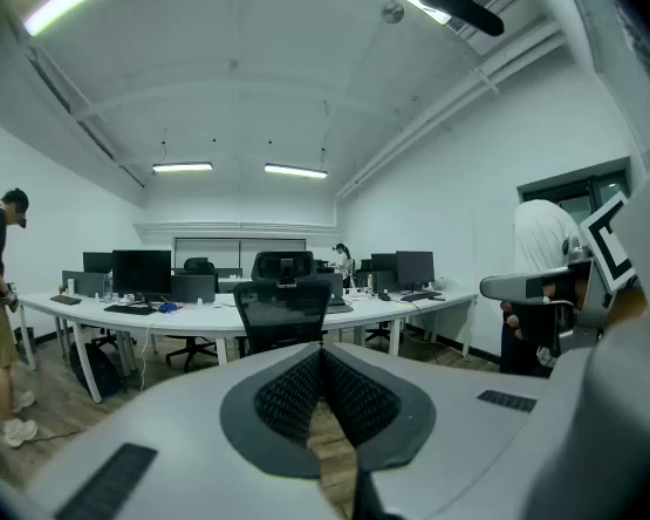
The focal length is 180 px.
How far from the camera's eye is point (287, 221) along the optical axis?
447.2cm

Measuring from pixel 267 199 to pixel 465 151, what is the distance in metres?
4.184

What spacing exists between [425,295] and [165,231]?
5478 mm

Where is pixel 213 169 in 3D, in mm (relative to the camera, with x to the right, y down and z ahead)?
(-2647, -2163, 3497)

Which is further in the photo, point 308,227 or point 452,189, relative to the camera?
point 308,227

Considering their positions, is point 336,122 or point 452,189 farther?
point 336,122

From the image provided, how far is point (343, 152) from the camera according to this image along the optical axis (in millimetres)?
3463

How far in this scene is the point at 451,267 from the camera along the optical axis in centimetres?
203.8

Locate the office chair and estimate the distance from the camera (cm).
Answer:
[284, 312], 90.3 cm

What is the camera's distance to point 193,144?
104.17 inches

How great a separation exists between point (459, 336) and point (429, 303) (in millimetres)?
1085

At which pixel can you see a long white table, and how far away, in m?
(168, 320), 0.848 m

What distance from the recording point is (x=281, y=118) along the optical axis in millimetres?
2437

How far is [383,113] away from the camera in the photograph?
7.244 feet

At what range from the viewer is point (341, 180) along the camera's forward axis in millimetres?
4627

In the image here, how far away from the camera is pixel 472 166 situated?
1.645 meters

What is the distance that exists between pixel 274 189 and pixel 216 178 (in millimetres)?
1591

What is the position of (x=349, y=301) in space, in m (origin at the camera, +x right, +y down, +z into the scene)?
(0.225, 0.381, 1.587)
